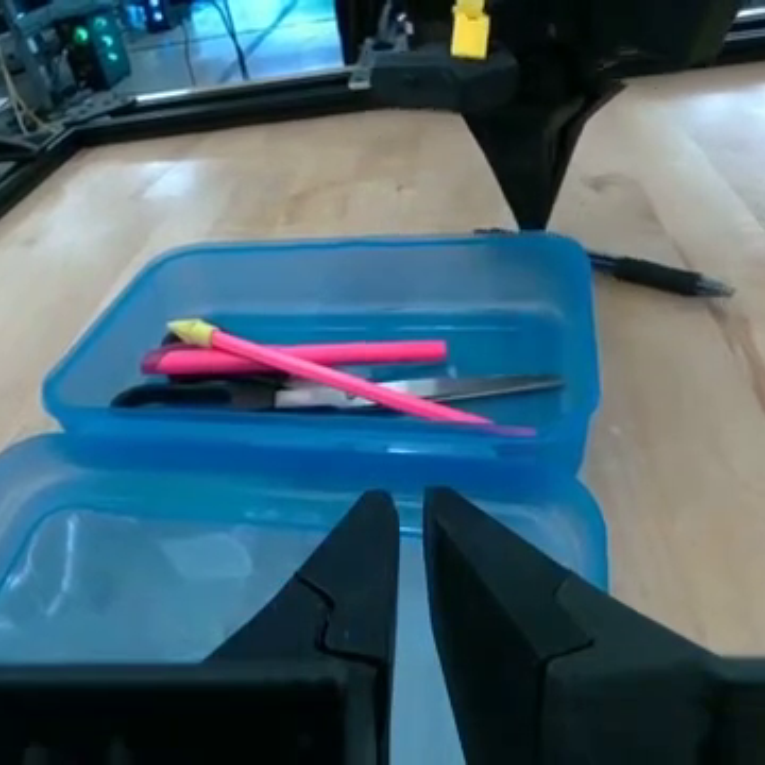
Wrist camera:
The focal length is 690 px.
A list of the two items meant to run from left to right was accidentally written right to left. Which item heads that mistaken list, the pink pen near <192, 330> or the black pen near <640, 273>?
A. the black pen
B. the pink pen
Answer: A
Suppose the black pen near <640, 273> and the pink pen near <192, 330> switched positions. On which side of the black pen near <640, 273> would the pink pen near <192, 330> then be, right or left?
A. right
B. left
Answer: A
